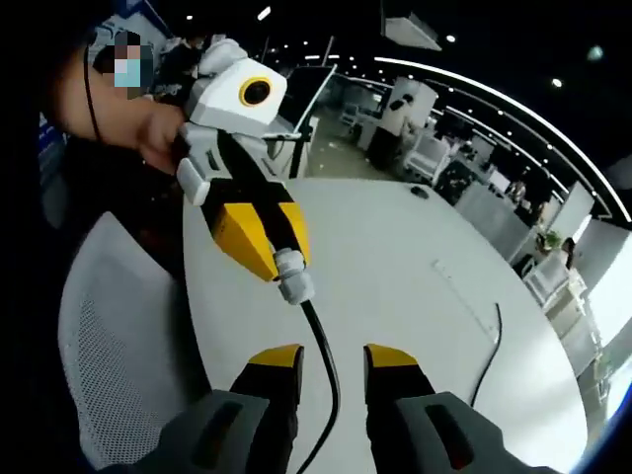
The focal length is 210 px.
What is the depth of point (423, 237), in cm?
62.3
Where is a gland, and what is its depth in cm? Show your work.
Pixel: (293, 276)
Endpoints: (283, 249), (301, 303)
Size in pixels = sqrt((301 - 283)^2 + (303 - 249)^2) = 57 px
True size: about 3.4 cm
Depth = focal length * true size / size in pixels = 210 * 3.4 / 57 = 12.5 cm
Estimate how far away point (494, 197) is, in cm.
83.0
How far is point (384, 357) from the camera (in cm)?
8.6
